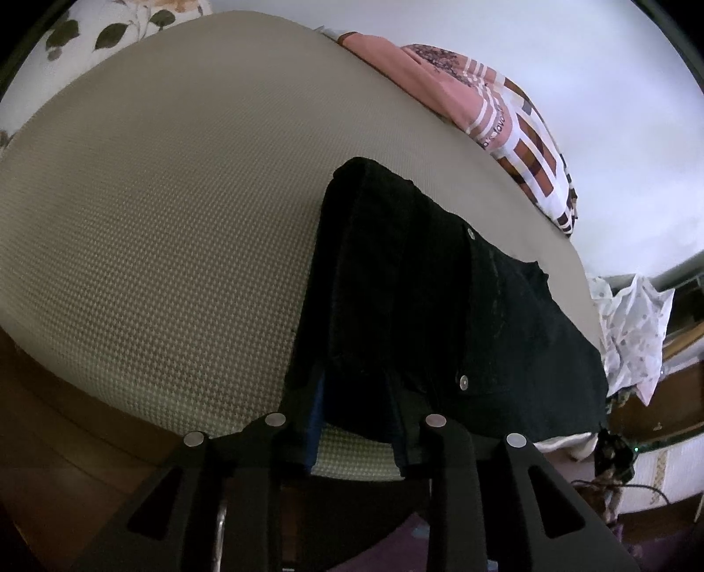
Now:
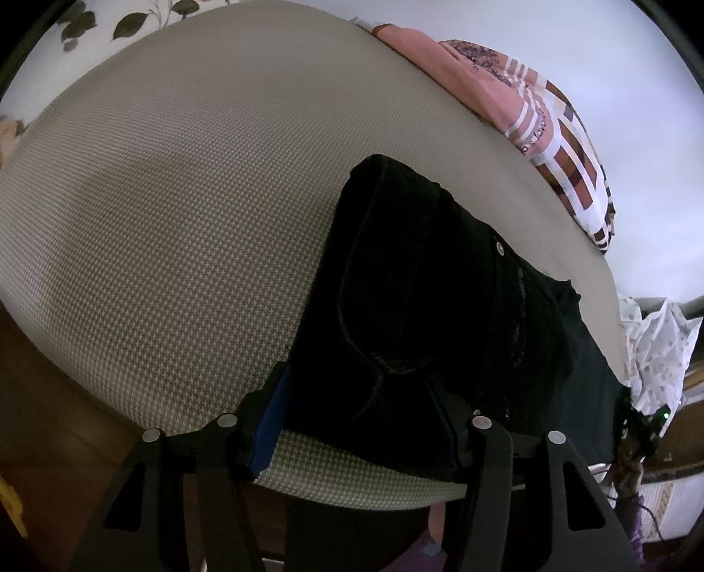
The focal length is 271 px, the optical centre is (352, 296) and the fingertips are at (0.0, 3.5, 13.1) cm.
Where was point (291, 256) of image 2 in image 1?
[285, 254]
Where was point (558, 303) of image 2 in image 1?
[529, 282]
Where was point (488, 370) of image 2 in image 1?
[473, 345]
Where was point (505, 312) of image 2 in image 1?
[482, 290]
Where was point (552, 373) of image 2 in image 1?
[531, 345]
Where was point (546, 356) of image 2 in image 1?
[523, 330]
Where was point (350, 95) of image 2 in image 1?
[323, 101]
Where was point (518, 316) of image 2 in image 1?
[494, 294]
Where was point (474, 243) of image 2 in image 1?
[446, 231]
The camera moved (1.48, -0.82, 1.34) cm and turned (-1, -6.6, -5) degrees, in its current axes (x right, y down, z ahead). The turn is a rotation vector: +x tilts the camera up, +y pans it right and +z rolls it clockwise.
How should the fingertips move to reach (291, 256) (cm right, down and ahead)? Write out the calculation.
Same point in image 1: (285, 254)
Lens distortion: small
With the camera's turn undone = (285, 254) rotated by (1, 6.6, 5) degrees = (321, 246)
Shift in x = 321 - 291 = 30 px
Pixels from centre = 321 - 352 = -31 px
Depth = (focal length · move right - pixels from centre · move ahead) / shift = (271 · 1.48 - (-31) · 1.34) / 30 = (401.08 - (-41.54)) / 30 = 442.62 / 30 = 14.8 cm
Right of the camera ≈ -3.4 cm
Down from the camera ≈ -2.3 cm
From the fingertips = (right, down, depth) - fingertips = (-3.4, -2.3, 14.8) - (0.0, 3.5, 13.1) = (-3.4, -5.8, 1.7) cm
Between the fingers? no
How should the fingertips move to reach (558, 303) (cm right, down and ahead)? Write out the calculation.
Same point in image 1: (529, 282)
Lens distortion: too large to triangulate
Depth ≈ 23.3 cm
Right of the camera ≈ 22.6 cm
Down from the camera ≈ 0.7 cm
From the fingertips = (right, down, depth) - fingertips = (22.6, 0.7, 23.3) - (0.0, 3.5, 13.1) = (22.6, -2.8, 10.2) cm
Between the fingers? no
